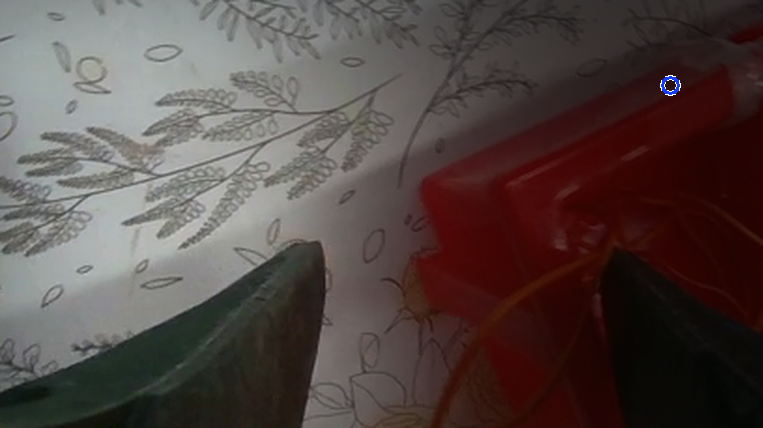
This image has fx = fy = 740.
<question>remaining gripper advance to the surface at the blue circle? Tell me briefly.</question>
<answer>Around 2.9 cm to go.</answer>
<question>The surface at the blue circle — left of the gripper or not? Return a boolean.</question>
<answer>False</answer>
